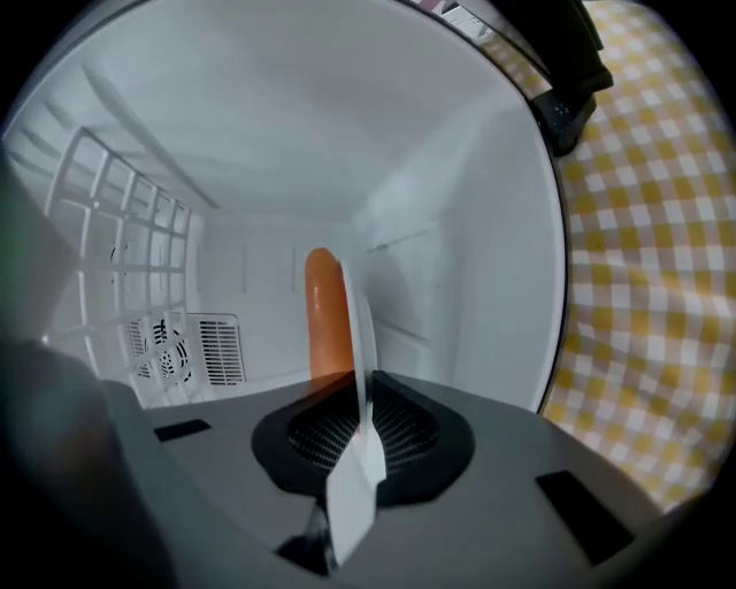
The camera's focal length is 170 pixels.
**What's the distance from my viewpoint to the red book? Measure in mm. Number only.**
Red book not visible

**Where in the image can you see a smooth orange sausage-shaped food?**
[327, 305]

